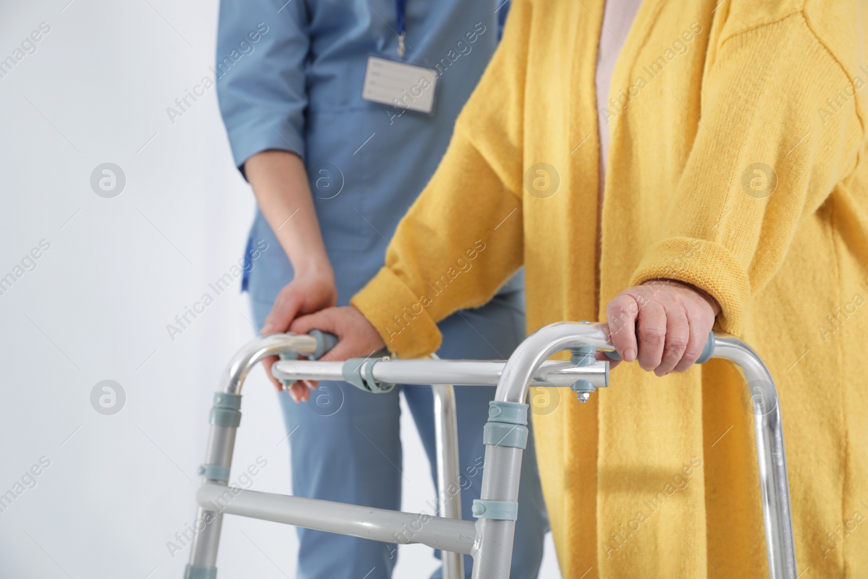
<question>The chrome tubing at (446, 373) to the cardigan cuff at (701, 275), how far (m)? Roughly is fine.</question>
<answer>about 0.32 m</answer>
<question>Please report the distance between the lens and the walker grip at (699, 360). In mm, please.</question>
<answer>about 1092 mm</answer>
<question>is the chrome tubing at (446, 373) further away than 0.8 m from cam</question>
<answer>yes</answer>
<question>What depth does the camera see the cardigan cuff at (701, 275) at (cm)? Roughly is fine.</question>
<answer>about 110 cm</answer>
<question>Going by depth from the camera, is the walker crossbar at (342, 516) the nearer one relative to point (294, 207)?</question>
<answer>yes</answer>
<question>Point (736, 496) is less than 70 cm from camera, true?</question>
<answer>no</answer>
